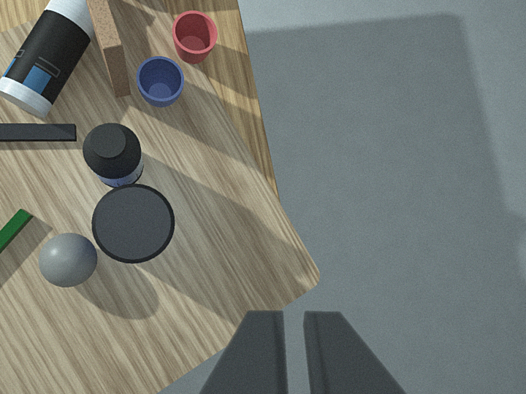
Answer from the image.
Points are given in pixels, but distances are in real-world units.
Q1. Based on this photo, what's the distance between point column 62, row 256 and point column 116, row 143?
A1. 13.3 centimeters

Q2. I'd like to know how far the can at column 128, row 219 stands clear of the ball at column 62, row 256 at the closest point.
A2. 1.2 centimeters

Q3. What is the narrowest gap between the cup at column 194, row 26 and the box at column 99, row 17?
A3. 6.2 centimeters

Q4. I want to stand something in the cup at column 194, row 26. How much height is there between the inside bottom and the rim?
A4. 4.3 centimeters

